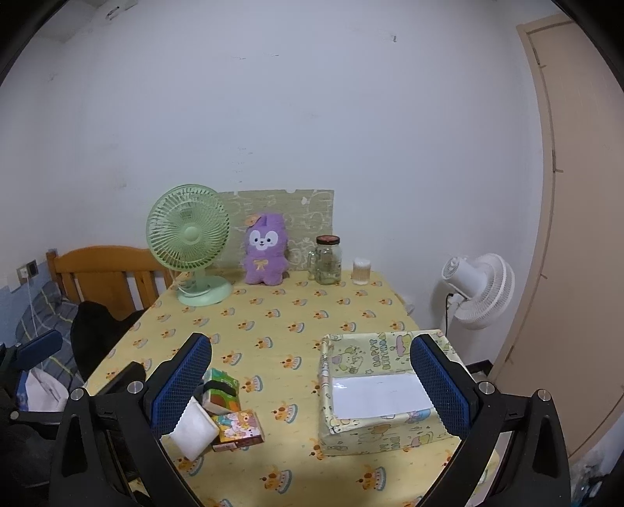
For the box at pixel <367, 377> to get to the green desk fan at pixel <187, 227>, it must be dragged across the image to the left.
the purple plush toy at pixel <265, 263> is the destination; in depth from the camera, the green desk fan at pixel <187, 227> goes farther
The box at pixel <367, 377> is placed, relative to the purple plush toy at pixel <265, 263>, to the right in this shot.
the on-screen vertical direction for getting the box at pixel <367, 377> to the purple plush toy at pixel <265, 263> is up
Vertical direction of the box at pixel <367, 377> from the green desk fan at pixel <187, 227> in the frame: down
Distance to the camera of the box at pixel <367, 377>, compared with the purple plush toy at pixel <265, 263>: closer.
